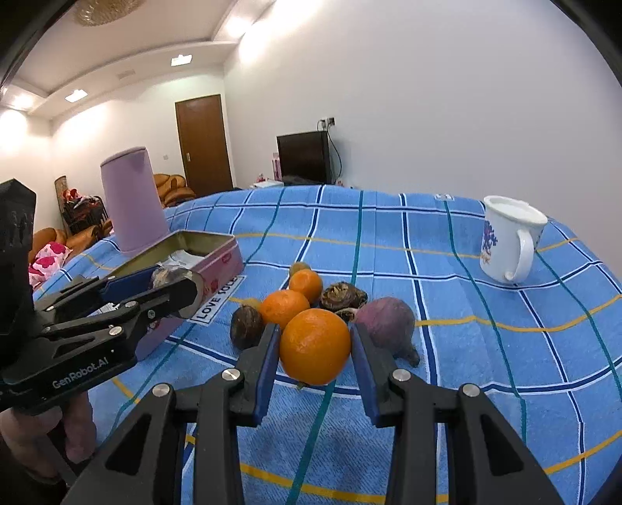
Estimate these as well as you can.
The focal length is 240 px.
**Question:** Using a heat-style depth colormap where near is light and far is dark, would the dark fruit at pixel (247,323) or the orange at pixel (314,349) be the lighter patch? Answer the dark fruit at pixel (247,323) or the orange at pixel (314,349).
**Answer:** the orange

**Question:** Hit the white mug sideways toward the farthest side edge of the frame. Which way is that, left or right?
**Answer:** left

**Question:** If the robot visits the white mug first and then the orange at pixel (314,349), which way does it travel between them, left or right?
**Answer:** left

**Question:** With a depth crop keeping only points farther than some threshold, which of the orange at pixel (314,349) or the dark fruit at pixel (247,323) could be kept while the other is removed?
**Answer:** the dark fruit

